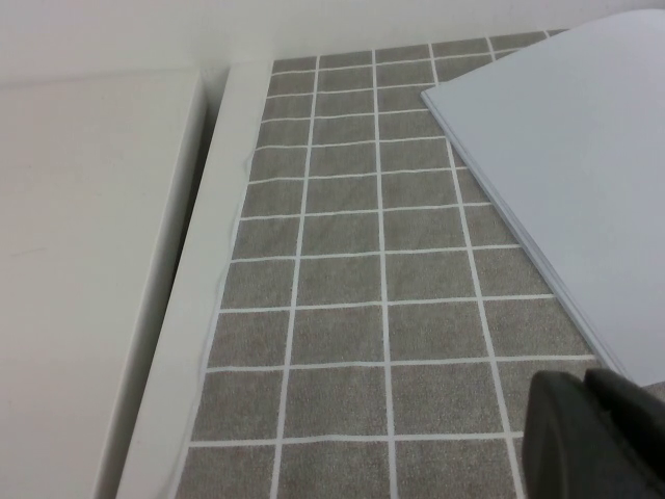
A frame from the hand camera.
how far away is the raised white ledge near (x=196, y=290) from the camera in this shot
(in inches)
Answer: 14in, roughly.
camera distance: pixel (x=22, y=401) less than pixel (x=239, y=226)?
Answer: Yes
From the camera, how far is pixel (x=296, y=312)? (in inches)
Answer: Close to 13in.
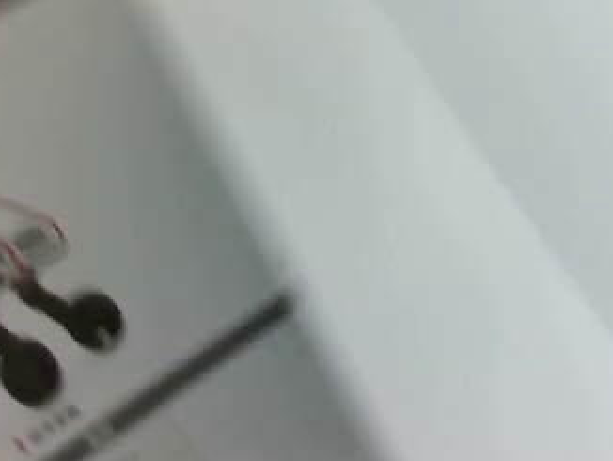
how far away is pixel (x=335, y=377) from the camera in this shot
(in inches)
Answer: 16in, roughly.
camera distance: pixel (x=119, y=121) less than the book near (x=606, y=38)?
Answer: Yes
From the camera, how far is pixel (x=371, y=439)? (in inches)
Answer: Close to 16in.
